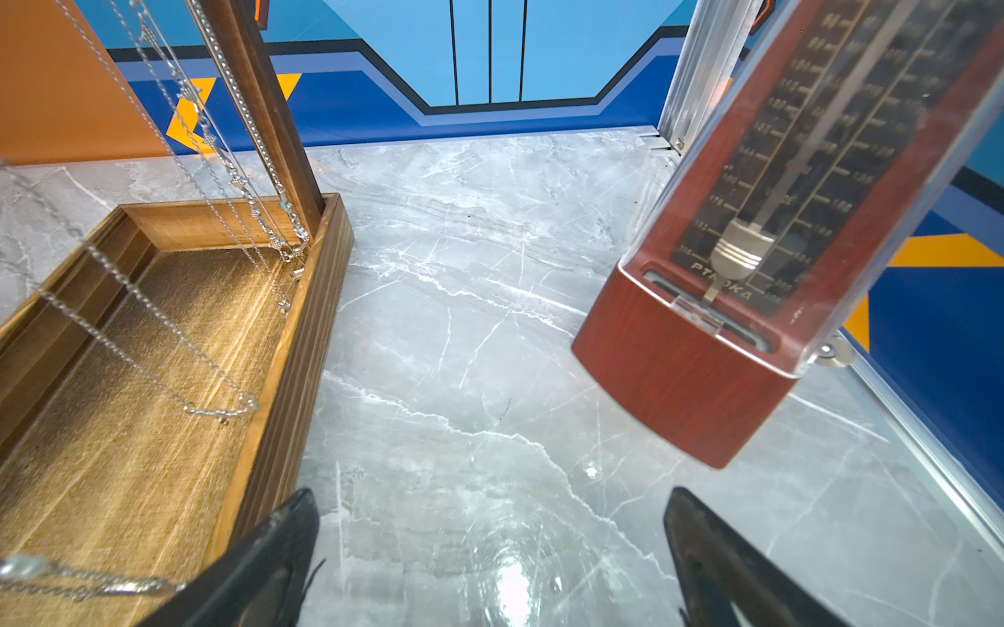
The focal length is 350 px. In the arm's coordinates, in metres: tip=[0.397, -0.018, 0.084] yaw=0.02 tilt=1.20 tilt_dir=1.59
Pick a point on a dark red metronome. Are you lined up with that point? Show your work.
Dark red metronome: at (760, 244)
Where the gripper would land if lowered straight down: (493, 556)
Gap right in the picture ≈ 0.091 m
Gap up in the picture ≈ 0.071 m
Picture right, in the arm's axes = (cos(yaw), sin(yaw)) = (cos(0.02), sin(0.02)) = (1.000, 0.020)
Picture up, in the arm's axes = (-sin(yaw), cos(yaw)) = (-0.020, 1.000)
Move = gap right × picture right + gap up × picture up = 0.091 × (1.000, 0.020) + 0.071 × (-0.020, 1.000) = (0.090, 0.073) m
New position = tip + move = (0.397, -0.018) + (0.090, 0.073) = (0.487, 0.055) m
Distance to move = √(0.090² + 0.073²) = 0.116 m
Lined up (within 0.02 m)? 0.116 ≥ 0.02, so no
